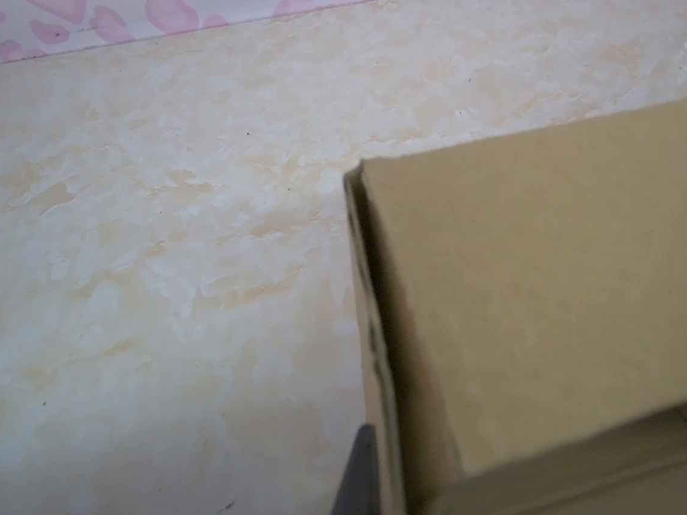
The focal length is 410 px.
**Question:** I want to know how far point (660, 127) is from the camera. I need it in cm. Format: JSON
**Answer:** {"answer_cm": 7.7}

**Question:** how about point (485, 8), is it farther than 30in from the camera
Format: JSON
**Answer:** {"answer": false}

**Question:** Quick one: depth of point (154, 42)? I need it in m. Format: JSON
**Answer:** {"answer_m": 0.491}

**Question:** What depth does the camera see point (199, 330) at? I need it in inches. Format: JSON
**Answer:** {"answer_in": 11.9}

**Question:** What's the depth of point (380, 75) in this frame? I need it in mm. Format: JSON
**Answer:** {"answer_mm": 408}

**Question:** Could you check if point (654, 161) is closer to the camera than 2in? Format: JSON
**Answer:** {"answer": false}

